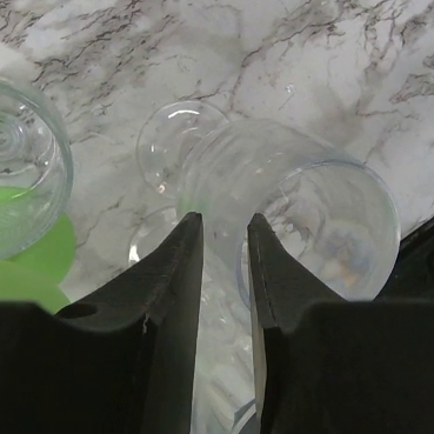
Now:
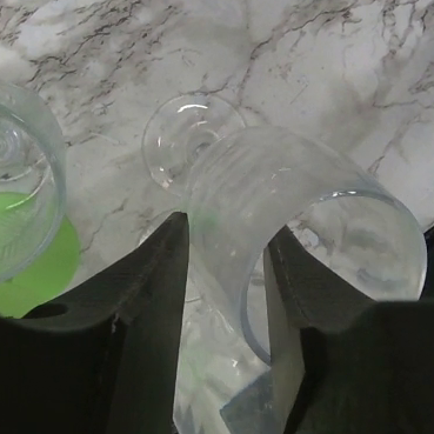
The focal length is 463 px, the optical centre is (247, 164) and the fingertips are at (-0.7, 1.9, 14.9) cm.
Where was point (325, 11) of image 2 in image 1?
[311, 24]
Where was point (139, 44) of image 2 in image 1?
[138, 49]
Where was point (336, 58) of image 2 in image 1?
[322, 68]
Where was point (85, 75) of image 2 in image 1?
[86, 78]
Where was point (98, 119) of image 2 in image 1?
[97, 119]
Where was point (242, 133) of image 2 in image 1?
[230, 124]
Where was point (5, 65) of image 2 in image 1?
[11, 66]
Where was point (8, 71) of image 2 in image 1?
[14, 71]
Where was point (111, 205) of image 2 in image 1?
[107, 202]
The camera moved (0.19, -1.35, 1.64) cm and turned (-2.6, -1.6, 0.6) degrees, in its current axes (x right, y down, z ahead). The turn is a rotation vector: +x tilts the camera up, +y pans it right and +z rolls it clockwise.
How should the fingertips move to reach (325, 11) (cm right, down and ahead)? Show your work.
Same point in image 1: (311, 24)
Lens distortion: small
Without the rotation = (311, 24) rotated by (2.6, 1.6, -0.6) degrees = (324, -1)
Shift in y = -1 − 11 = -12 px
Pixels from centre = -1 − 164 = -165 px
Depth = (focal length × move down − pixels from centre × move ahead) / shift = (463 × (-1.35) − (-165) × 1.64) / (-12) = (-625.05 − (-270.6)) / (-12) = -354.45 / (-12) = 29.5 cm
Right of the camera = (x − centre x) × depth / focal length = (325 − 247) × 29.5 / 463 = 5.0 cm
Down from the camera = (y − centre y) × depth / focal length = (11 − 164) × 29.5 / 463 = -9.7 cm
From the fingertips = (right, down, depth) − fingertips = (5.0, -9.7, 29.5) − (-0.7, 1.9, 14.9) = (5.7, -11.6, 14.6) cm
Between the fingers? no
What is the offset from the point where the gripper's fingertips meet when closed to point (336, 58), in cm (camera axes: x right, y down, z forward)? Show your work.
Same point in image 1: (322, 68)
Lens distortion: small
Without the rotation = (322, 68) rotated by (2.6, 1.6, -0.6) degrees = (335, 44)
Shift in y = 44 − 58 = -14 px
Pixels from centre = 44 − 164 = -120 px
Depth = (focal length × move down − pixels from centre × move ahead) / shift = (463 × (-1.35) − (-120) × 1.64) / (-14) = (-625.05 − (-196.8)) / (-14) = -428.25 / (-14) = 30.6 cm
Right of the camera = (x − centre x) × depth / focal length = (336 − 247) × 30.6 / 463 = 5.9 cm
Down from the camera = (y − centre y) × depth / focal length = (58 − 164) × 30.6 / 463 = -7.0 cm
From the fingertips = (right, down, depth) − fingertips = (5.9, -7.0, 30.6) − (-0.7, 1.9, 14.9) = (6.6, -8.9, 15.7) cm
Between the fingers? no
